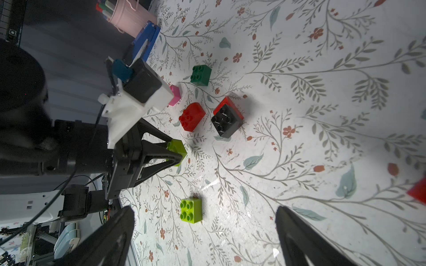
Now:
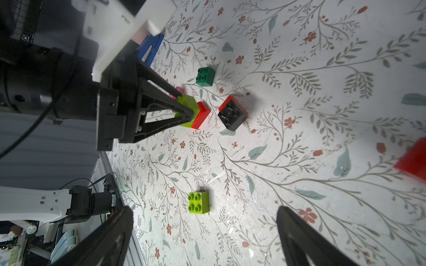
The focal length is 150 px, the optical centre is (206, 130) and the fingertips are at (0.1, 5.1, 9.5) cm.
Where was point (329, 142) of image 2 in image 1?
[332, 157]
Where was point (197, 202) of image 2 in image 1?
[189, 211]
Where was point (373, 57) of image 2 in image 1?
[390, 60]
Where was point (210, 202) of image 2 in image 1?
[202, 210]
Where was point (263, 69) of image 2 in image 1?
[262, 70]
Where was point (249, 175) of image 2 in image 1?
[243, 186]
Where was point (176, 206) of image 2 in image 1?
[170, 210]
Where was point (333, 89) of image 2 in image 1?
[340, 96]
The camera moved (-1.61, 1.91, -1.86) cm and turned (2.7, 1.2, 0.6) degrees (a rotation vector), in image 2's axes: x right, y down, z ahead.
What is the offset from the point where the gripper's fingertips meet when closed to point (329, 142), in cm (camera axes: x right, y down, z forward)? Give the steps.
Same point in image 1: (332, 157)
Lens distortion: small
With the camera's turn undone = (332, 157) rotated by (-2.7, -1.2, -0.6) degrees = (328, 163)
Parallax in y = 163 − 142 = 21 px
Pixels from centre = 163 − 130 = 33 px
Depth = (focal length × move down − pixels from centre × move ahead) / parallax = (150 × 1.91 − 33 × (-1.86)) / 21 = (286.5 − (-61.38)) / 21 = 347.88 / 21 = 16.6 cm
Right of the camera ≈ 13.8 cm
Down from the camera ≈ 1.2 cm
From the fingertips = (right, down, depth) − fingertips = (13.8, 1.2, 16.6) − (0.1, 5.1, 9.5) = (13.7, -3.9, 7.1) cm
Would the fingertips close on that exact spot? no
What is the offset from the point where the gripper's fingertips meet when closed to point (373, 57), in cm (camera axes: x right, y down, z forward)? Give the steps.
Same point in image 1: (390, 60)
Lens distortion: small
With the camera's turn undone = (390, 60) rotated by (-2.7, -1.2, -0.6) degrees = (378, 68)
Parallax in y = 68 − 57 = 11 px
Pixels from centre = 68 − 130 = -62 px
Depth = (focal length × move down − pixels from centre × move ahead) / parallax = (150 × 1.91 − (-62) × (-1.86)) / 11 = (286.5 − 115.32) / 11 = 171.18 / 11 = 15.6 cm
Right of the camera ≈ 17.6 cm
Down from the camera ≈ -7.1 cm
From the fingertips = (right, down, depth) − fingertips = (17.6, -7.1, 15.6) − (0.1, 5.1, 9.5) = (17.5, -12.2, 6.1) cm
Would the fingertips close on that exact spot? no
